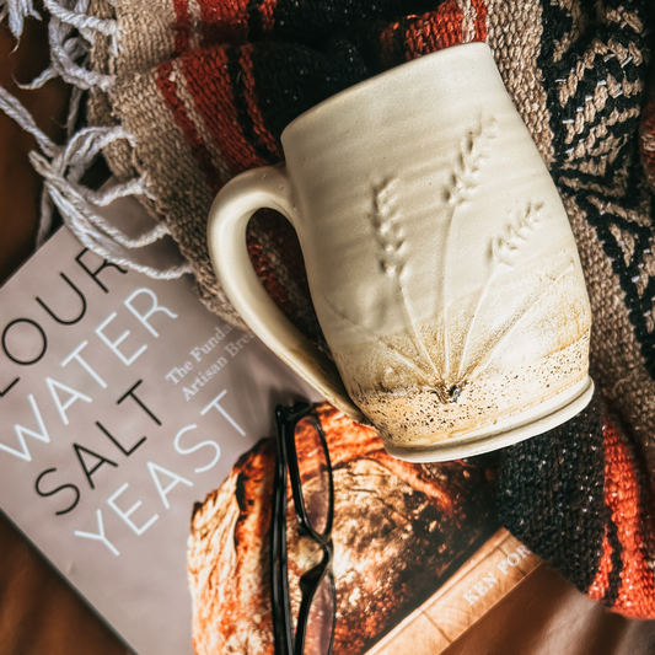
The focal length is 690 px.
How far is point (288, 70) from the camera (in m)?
0.245
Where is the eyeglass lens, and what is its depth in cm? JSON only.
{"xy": [313, 474], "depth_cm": 28.7}
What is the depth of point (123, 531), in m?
0.272
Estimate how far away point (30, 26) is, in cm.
26.4
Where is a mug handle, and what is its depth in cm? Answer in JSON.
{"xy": [250, 284], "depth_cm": 22.5}
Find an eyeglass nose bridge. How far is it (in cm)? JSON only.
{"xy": [317, 569], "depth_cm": 28.3}
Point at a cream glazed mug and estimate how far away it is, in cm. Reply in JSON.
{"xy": [423, 261], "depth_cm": 18.5}
